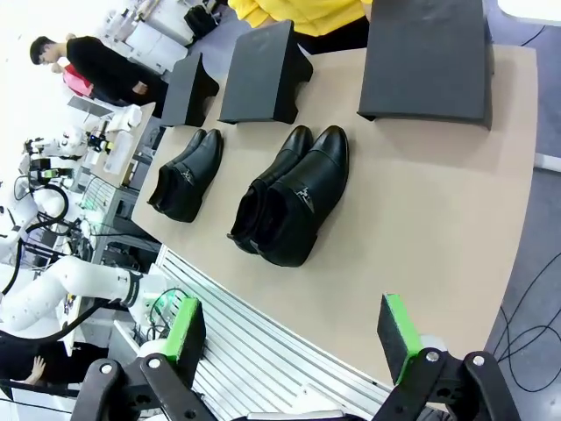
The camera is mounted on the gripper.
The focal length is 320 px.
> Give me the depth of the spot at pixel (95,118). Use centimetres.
Relative to the camera, the spot at pixel (95,118) sits at a depth of 246.7 centimetres.
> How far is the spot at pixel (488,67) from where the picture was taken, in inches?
The depth of the spot at pixel (488,67) is 14.5 inches.
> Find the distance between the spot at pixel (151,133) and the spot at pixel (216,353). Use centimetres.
Taking depth into account, the spot at pixel (151,133) and the spot at pixel (216,353) are 193.1 centimetres apart.
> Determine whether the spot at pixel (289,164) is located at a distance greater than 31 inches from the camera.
no
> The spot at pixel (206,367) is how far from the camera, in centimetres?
The spot at pixel (206,367) lies at roughly 84.6 centimetres from the camera.
